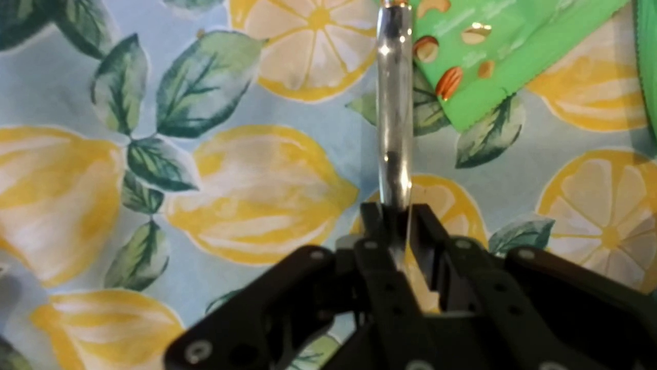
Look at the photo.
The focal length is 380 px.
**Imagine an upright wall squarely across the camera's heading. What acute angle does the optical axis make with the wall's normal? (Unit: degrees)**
83

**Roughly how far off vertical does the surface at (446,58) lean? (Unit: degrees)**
76

